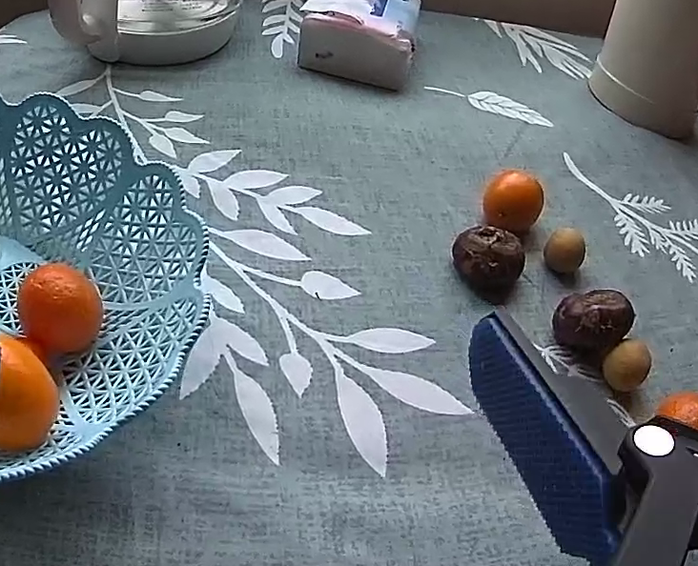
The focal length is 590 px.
[INFO] the surface at <299, 63> distance from viewpoint: 0.47 m
[INFO] the surface at <277, 73> camera range: 0.45 m
[INFO] distance between the surface at <250, 359> and the surface at <234, 213>: 0.10 m
[INFO] the surface at <14, 95> distance from the surface at <508, 499>: 0.40 m
[INFO] front-most of the surface at <68, 45>, the surface at <508, 499>: The surface at <508, 499>
[INFO] sensor-to-surface at <250, 359> distance: 0.26 m
[INFO] the surface at <234, 213> observed depth: 0.32 m
